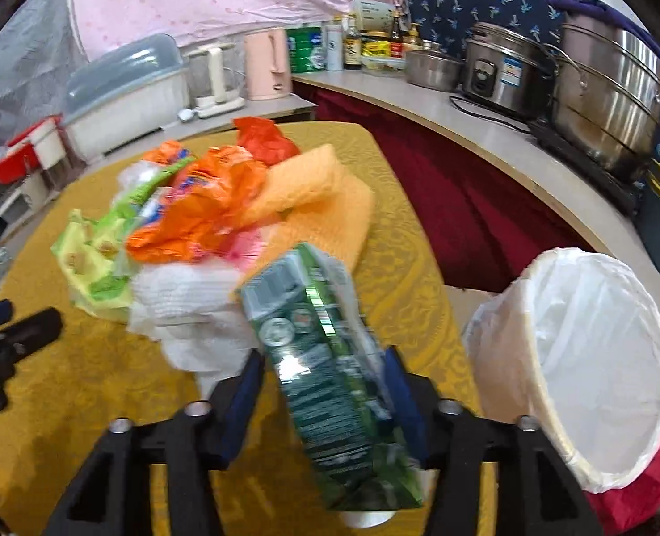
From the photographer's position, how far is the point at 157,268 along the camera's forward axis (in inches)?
5.47

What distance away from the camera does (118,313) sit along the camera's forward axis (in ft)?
0.578

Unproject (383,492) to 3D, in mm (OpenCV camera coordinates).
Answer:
(21, 83, 77)

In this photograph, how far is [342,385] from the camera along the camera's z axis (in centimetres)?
9.3

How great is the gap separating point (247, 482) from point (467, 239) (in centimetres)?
61.3

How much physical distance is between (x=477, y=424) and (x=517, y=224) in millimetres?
483

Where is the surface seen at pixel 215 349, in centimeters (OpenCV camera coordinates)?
(-6.8, 4.8, 14.8)

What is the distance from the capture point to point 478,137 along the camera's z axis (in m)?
0.378

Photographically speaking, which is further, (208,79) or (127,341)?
(208,79)

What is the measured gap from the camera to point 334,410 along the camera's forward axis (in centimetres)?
9.1

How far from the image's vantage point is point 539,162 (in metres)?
0.343

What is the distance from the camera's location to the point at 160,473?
0.363 ft

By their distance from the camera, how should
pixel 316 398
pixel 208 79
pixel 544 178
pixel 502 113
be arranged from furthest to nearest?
pixel 208 79
pixel 502 113
pixel 544 178
pixel 316 398

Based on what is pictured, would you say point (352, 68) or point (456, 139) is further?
point (352, 68)

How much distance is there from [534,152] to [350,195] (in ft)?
1.417

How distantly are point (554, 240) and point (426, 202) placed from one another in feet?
1.142

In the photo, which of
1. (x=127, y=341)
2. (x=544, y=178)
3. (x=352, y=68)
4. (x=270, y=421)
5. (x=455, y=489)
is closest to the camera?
(x=455, y=489)

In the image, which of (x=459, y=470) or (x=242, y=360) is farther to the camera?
(x=242, y=360)

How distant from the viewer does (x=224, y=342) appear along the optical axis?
0.151m

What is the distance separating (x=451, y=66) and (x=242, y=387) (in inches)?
34.79

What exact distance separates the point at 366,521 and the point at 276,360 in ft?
0.339

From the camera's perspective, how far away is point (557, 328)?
0.269 metres

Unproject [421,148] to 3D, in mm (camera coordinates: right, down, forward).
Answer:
(208, -276, 568)
